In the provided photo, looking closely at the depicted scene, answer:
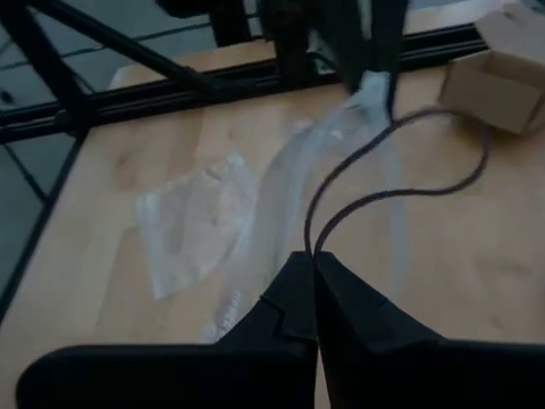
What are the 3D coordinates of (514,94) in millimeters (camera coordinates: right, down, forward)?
(252, -114, 381)

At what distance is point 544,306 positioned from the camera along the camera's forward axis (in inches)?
12.38

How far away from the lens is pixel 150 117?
0.606 meters

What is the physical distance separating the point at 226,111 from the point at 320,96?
0.147 meters

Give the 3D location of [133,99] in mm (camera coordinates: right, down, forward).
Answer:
(-237, -179, 627)

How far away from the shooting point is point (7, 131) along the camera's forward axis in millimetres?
640

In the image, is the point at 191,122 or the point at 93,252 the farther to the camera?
the point at 191,122

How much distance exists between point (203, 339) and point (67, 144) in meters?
0.450

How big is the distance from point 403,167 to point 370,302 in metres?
0.400

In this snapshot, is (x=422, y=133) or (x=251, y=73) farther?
(x=251, y=73)

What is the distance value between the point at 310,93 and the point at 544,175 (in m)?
0.322

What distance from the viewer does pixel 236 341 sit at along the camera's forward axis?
0.058m

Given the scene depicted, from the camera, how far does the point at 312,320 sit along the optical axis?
0.216 feet

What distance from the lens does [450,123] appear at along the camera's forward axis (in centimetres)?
47.3

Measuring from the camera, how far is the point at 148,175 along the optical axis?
0.517m

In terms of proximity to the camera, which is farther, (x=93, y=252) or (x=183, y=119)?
(x=183, y=119)

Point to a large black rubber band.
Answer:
[394, 170]

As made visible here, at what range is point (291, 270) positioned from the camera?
89mm
